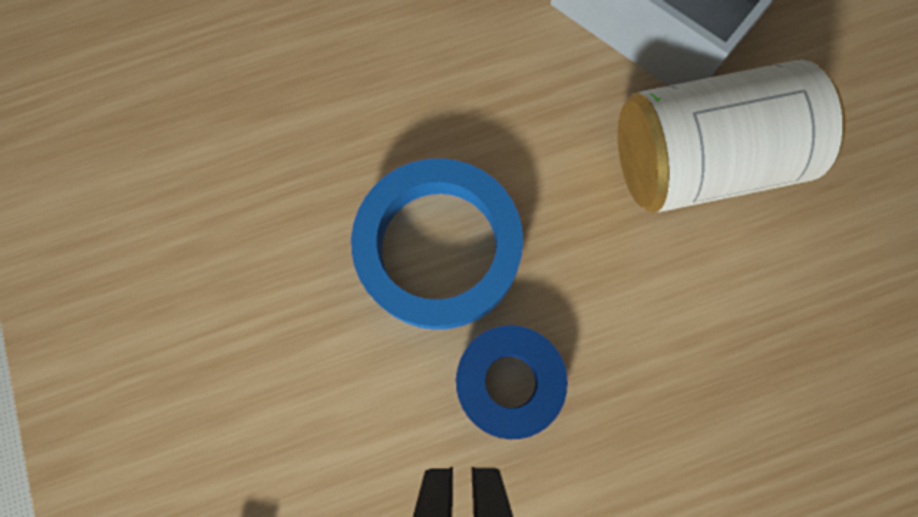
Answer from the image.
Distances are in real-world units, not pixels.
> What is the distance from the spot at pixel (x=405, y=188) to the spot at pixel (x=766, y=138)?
~21.3 cm.
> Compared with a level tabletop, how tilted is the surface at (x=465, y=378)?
~0 degrees.
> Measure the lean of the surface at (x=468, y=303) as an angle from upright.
~90 degrees.
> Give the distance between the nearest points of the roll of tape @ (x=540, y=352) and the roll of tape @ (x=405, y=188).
~1.0 cm.
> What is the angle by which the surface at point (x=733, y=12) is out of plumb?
~90 degrees.
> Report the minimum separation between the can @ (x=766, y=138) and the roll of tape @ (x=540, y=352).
~10.2 cm.
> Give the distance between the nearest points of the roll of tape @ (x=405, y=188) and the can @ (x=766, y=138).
~7.7 cm.
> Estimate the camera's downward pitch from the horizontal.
~77 degrees.
